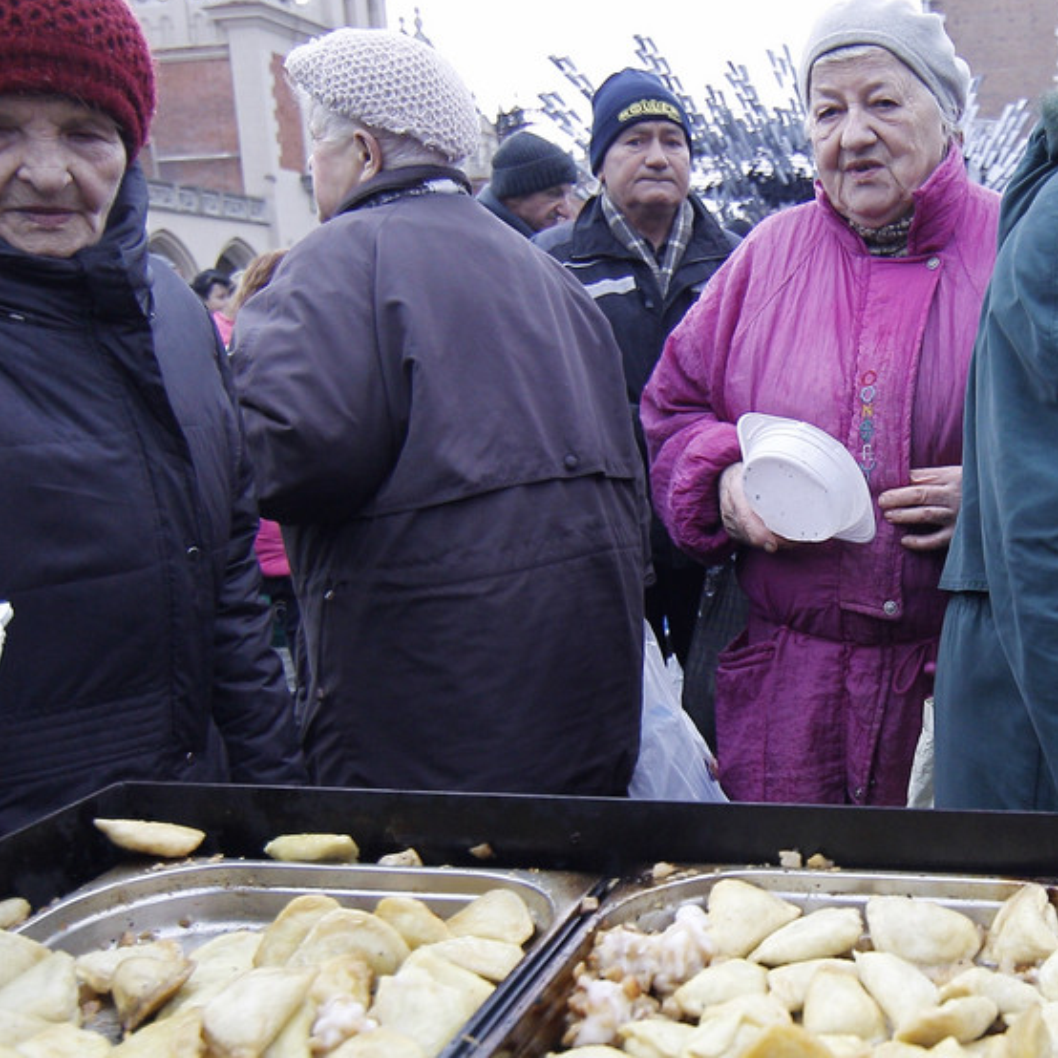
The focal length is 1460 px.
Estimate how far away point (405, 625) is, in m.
1.484
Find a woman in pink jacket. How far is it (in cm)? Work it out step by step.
Position in the image: (860, 380)
Edge pixels: (791, 799), (887, 2)
Span in pixels = √((887 − 791)² + (799 − 2)²) = 803 px
Real span ≈ 88.8 cm
Distance from the camera = focal length × real span ÷ span in pixels = 1460 × 88.8 ÷ 803 = 161.5 cm
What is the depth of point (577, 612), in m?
1.538
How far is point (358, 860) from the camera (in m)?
1.046
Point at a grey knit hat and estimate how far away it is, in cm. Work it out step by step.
Position in the image: (386, 86)
Edge pixels: (295, 50), (478, 126)
Span in pixels = √((478 − 295)² + (126 − 50)²) = 198 px
Real span ≈ 21.7 cm
Distance from the camera = focal length × real span ÷ span in pixels = 1460 × 21.7 ÷ 198 = 160.0 cm
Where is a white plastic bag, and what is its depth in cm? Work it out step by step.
Position in the image: (669, 738)
Edge pixels: (644, 625), (688, 803)
Span in pixels = √((688 − 644)² + (803 − 625)²) = 183 px
Real span ≈ 21.7 cm
Distance from the camera = focal length × real span ÷ span in pixels = 1460 × 21.7 ÷ 183 = 173.1 cm
